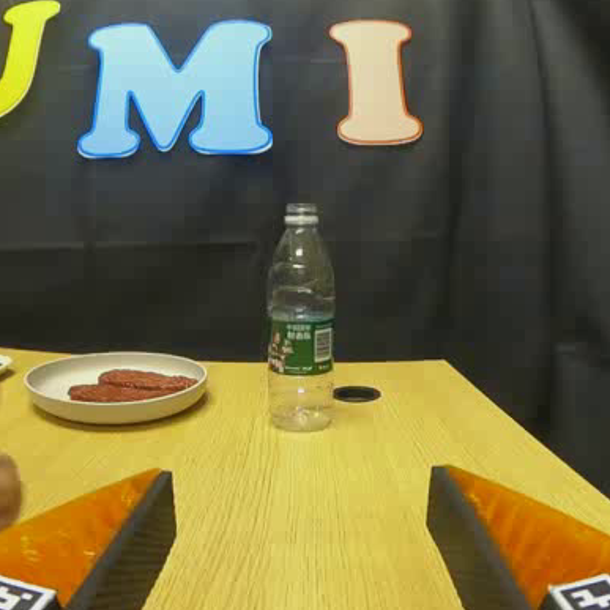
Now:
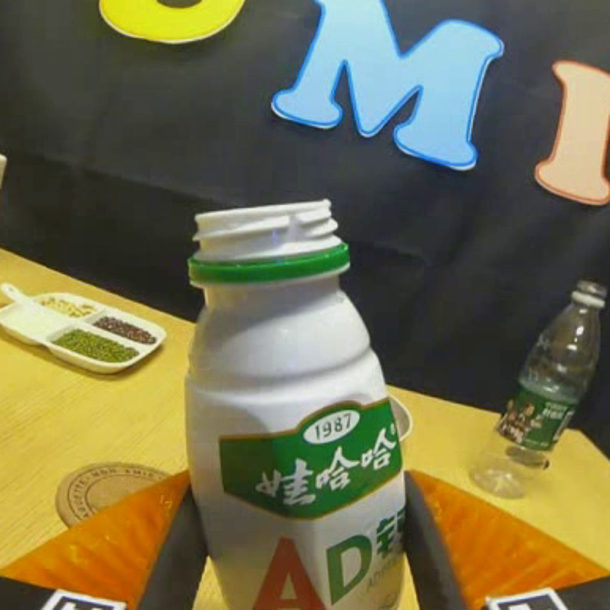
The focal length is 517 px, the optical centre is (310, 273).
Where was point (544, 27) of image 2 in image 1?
[312, 0]
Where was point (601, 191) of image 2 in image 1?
[409, 128]
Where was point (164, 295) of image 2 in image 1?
[46, 336]
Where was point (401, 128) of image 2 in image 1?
[194, 133]
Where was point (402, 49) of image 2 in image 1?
[178, 64]
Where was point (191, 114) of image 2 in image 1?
[18, 175]
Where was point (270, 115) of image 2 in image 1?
[80, 159]
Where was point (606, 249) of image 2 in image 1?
[433, 181]
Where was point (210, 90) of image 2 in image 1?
[27, 153]
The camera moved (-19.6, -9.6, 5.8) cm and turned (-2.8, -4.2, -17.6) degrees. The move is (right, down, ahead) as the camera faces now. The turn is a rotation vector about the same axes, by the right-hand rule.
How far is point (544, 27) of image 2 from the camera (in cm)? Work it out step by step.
Same point in image 1: (312, 0)
Lens distortion: too large to triangulate
Depth by eye: about 80.9 cm
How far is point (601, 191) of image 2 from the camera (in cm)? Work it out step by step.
Same point in image 1: (409, 128)
Lens distortion: too large to triangulate
Depth by eye: about 85.3 cm
